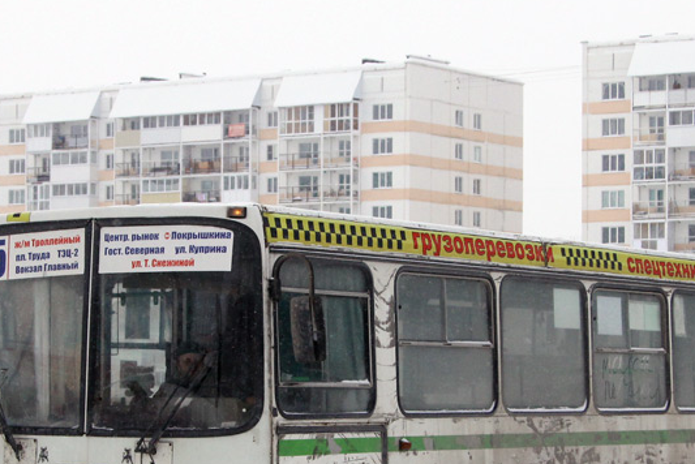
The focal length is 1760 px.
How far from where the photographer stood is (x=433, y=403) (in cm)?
1252

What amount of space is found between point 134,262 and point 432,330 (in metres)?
2.38

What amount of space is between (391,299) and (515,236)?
2.04 m

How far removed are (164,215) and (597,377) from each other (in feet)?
15.0

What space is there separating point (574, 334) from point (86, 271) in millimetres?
4451

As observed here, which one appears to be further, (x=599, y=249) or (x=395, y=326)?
(x=599, y=249)

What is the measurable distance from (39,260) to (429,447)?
3.03 m

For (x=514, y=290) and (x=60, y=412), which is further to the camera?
(x=514, y=290)

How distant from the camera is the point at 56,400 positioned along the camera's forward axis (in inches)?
453

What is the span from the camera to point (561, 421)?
13826 millimetres

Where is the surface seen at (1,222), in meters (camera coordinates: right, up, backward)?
(-2.38, 0.07, -12.10)

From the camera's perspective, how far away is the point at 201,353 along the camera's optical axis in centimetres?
1109

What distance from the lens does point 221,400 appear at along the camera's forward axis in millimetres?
10994

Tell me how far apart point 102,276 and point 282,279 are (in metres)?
1.20

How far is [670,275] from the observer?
15.5 metres

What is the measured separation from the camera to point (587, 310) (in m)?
14.3

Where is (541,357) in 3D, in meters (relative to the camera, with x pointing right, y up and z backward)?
(1.51, -0.98, -13.73)

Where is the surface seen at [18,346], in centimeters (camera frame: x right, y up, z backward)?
(-221, -76, -1176)

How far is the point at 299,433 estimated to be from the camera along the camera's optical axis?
11.2m

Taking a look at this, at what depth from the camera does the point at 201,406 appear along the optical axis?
1103 centimetres

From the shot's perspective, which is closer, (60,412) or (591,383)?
(60,412)
